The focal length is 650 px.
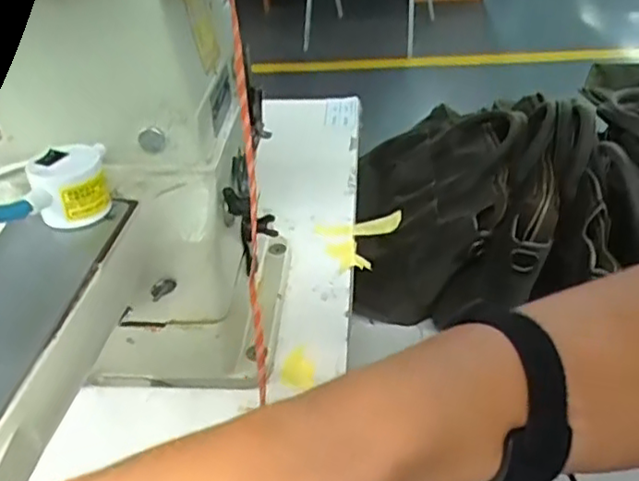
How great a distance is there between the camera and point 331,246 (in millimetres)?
570

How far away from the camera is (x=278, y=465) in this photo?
188 mm

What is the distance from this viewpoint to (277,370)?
457 mm

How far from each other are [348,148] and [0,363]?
1.659 ft

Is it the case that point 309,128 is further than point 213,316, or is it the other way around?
point 309,128

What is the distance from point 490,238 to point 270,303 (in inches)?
10.57

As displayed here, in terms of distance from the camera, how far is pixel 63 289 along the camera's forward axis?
300 mm

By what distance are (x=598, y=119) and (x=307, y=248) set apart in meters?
0.37

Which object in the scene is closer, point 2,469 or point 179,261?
point 2,469

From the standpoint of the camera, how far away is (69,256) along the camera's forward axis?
1.043 feet

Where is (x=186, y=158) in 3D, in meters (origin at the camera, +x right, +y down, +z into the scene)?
(-0.075, -0.047, 0.368)

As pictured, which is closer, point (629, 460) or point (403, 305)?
point (629, 460)

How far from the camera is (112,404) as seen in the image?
1.352 feet

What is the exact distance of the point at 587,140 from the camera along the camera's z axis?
69.4 cm

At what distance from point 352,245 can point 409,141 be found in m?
0.30

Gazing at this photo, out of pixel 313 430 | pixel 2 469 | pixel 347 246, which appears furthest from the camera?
pixel 347 246

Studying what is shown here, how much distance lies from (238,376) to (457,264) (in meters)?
0.30

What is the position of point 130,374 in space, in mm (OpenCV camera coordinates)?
(-128, 91, 439)

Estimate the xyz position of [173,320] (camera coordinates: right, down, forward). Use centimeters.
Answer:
(-9.3, 5.1, 41.3)

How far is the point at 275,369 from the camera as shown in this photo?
1.503ft

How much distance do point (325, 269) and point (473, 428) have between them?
32.5 cm

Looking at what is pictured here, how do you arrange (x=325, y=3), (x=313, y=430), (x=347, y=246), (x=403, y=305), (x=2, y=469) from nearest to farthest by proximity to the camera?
(x=313, y=430) < (x=2, y=469) < (x=347, y=246) < (x=403, y=305) < (x=325, y=3)

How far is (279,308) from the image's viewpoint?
0.50 metres
